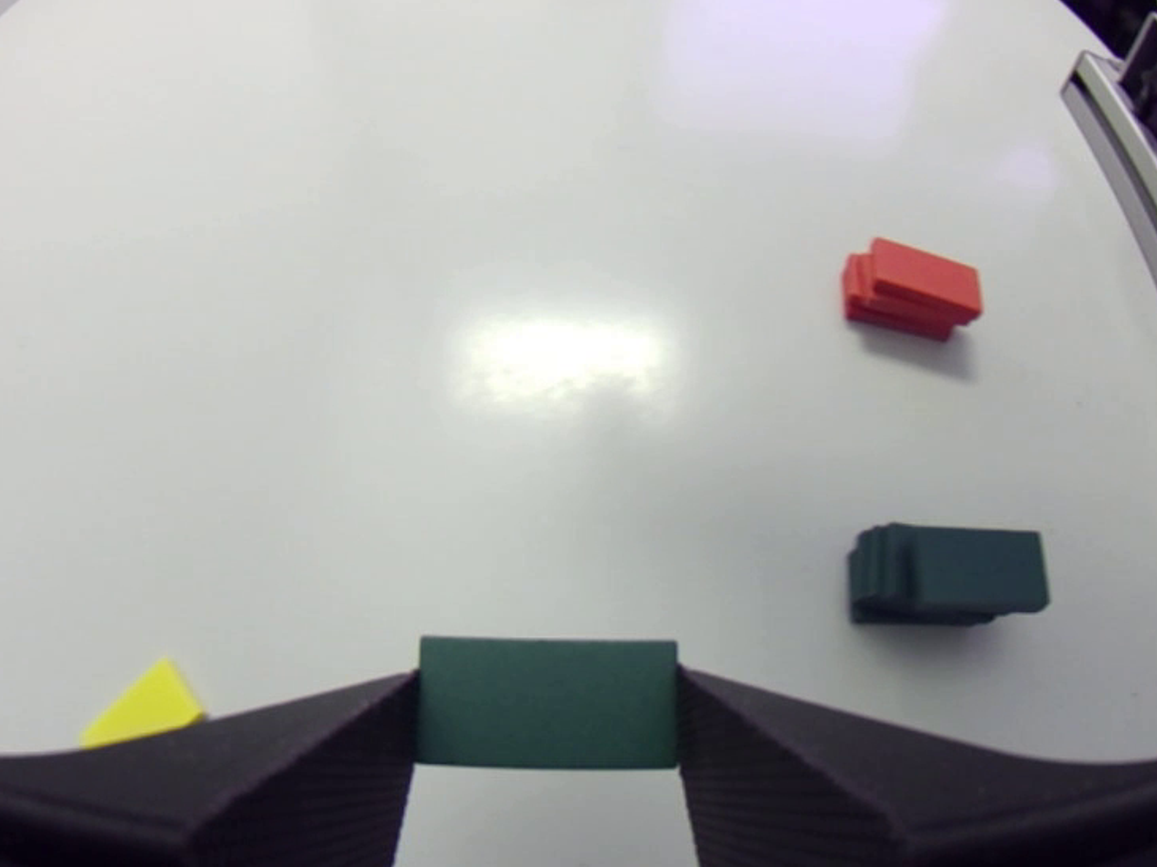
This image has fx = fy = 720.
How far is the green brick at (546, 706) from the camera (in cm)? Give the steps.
Actual span: about 2.8 cm
Opposite edges: (546, 770), (548, 640)
Span in pixels = sqrt((548 - 546)^2 + (770 - 640)^2) = 130 px
Distance from the camera = focal length * actual span / span in pixels = 720 * 2.8 / 130 = 15.5 cm
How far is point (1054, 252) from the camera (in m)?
0.248
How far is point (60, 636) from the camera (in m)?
0.196
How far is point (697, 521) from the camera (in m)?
0.205
